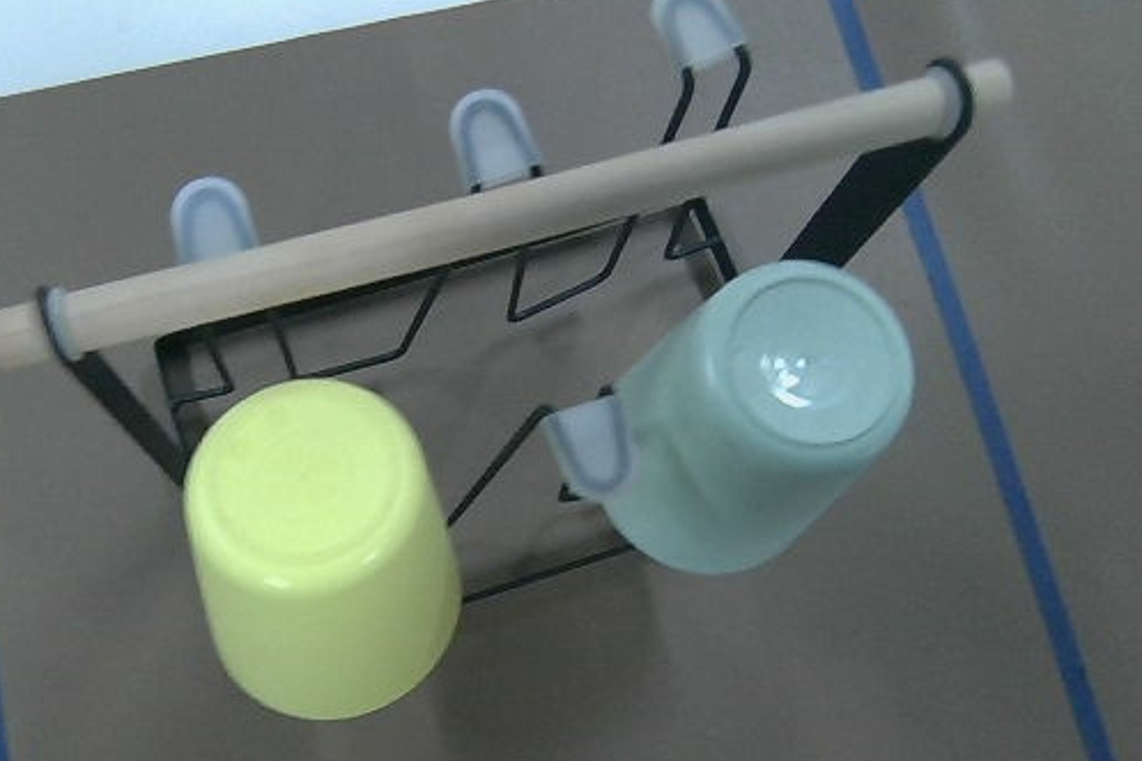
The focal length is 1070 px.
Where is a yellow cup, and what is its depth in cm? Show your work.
Pixel: (322, 555)
Edge pixels: (199, 586), (441, 514)
Span in the image = √((441 - 199)² + (586 - 514)²) = 252 px
True span ≈ 6.3 cm
Depth = focal length · true span / span in the image = 1070 · 6.3 / 252 = 26.8 cm
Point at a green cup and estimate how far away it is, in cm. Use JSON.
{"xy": [759, 449], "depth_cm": 25.9}
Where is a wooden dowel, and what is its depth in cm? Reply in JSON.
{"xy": [495, 208], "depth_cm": 24.5}
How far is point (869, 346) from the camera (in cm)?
26.0
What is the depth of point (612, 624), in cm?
41.2
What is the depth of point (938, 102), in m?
0.26
